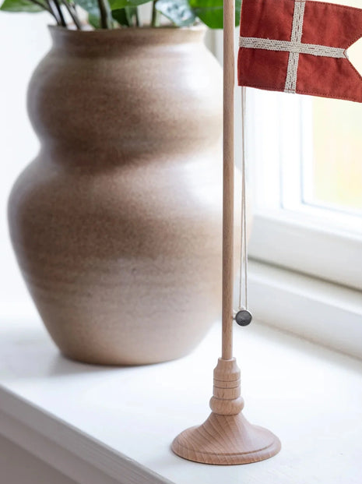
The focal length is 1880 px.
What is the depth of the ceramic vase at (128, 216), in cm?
152.4
